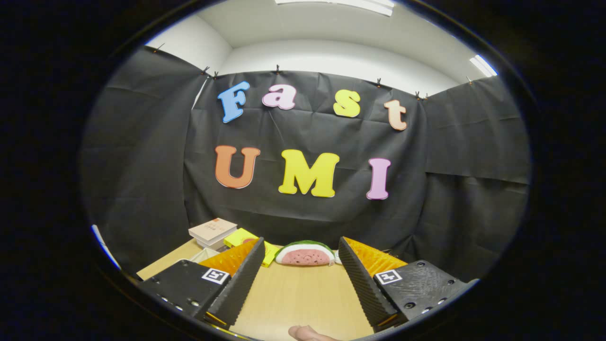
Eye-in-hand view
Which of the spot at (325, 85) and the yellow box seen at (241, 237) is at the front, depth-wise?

The yellow box seen at (241, 237)

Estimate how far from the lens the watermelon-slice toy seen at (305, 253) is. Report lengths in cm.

~60.2 centimeters

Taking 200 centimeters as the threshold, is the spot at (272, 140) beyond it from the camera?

No

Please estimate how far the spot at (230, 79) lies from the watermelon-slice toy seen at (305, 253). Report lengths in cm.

~150.7 centimeters

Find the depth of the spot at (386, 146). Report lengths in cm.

~91.7 centimeters

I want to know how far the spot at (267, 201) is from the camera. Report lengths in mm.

~915 millimeters

